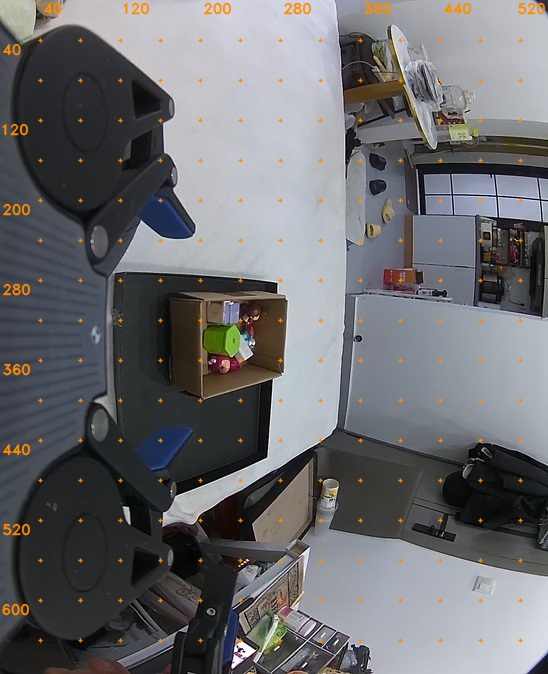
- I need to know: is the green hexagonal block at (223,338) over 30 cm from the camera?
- Yes
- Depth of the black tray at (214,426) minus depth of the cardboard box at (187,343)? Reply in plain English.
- Looks like 14.8 cm.
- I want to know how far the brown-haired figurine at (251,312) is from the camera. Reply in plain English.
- It's roughly 57.9 cm from the lens.
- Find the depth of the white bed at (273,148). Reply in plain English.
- I'd say 62.3 cm.
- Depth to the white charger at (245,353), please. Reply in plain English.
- The camera is 57.0 cm from the white charger at (245,353).
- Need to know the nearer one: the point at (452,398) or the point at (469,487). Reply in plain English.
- The point at (469,487) is closest.
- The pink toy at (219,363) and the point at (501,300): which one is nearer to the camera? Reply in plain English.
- That would be the pink toy at (219,363).
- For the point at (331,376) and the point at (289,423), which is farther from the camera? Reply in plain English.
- The point at (331,376).
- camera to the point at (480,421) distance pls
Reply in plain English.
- It's about 138.8 cm away.
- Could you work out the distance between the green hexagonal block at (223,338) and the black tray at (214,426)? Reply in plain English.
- Approximately 19.8 cm.
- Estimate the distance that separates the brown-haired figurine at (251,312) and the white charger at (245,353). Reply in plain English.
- Looks like 7.6 cm.
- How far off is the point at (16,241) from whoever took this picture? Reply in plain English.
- It's about 3.6 cm away.
